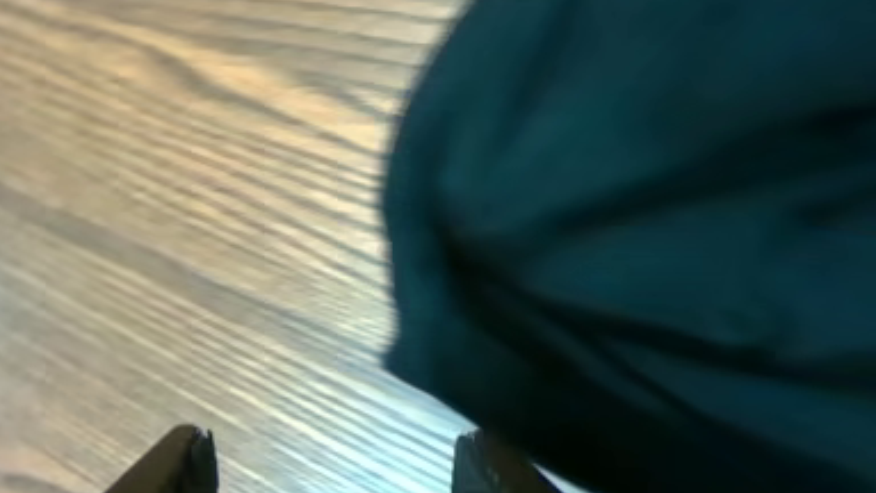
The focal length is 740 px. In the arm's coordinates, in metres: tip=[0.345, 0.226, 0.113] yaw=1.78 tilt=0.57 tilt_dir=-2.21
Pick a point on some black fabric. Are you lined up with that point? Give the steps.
Black fabric: at (726, 195)
Where the gripper would land: (497, 323)
Error right in the image: about 0.054 m
Error up in the image: about 0.034 m
Image right, in the arm's axes = (cos(yaw), sin(yaw)) = (cos(1.78), sin(1.78)) = (-0.208, 0.978)
Image up, in the arm's axes = (-sin(yaw), cos(yaw)) = (-0.978, -0.208)
Move = error right * image right + error up * image up = 0.054 * (-0.208, 0.978) + 0.034 * (-0.978, -0.208) = (-0.044, 0.046) m
New position = tip + move = (0.345, 0.226) + (-0.044, 0.046) = (0.301, 0.272) m
Length of the move = sqrt((-0.044)^2 + 0.046^2) = 0.064 m
Lined up (within 0.02 m)? 0.064 >= 0.02, so no
